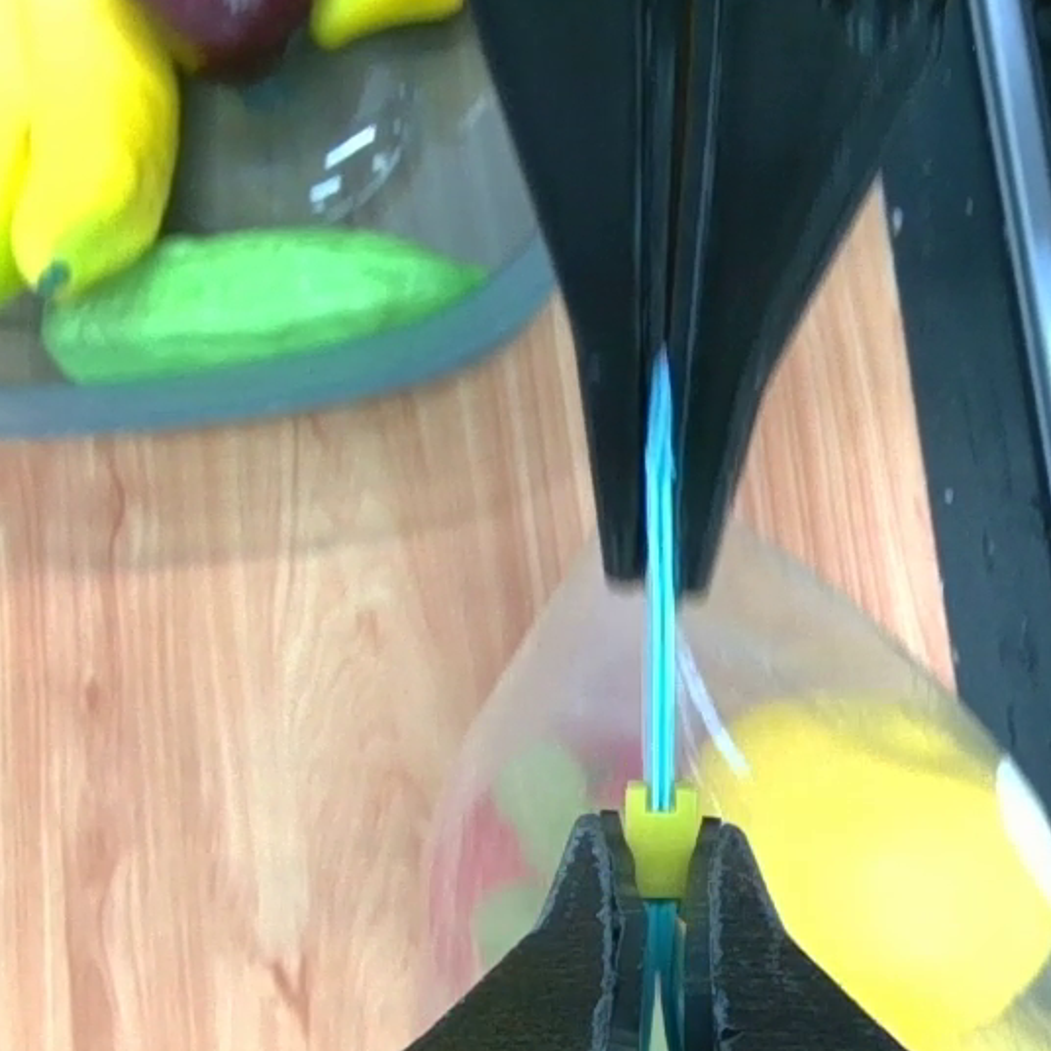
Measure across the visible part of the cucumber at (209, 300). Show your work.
True span ≈ 11.6 cm
Endpoints: (42, 328), (452, 260)
Apparent span = √((452 − 42)² + (328 − 260)²) = 416 px
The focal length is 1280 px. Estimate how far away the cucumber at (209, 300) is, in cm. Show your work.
Depth = focal length × true span / apparent span = 1280 × 11.6 / 416 = 35.7 cm
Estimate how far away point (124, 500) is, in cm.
40.0
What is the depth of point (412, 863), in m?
0.38
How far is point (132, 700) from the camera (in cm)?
39.1
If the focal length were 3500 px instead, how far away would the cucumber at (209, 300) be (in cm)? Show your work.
Depth = focal length × true span / apparent span = 3500 × 11.6 / 416 = 97.6 cm
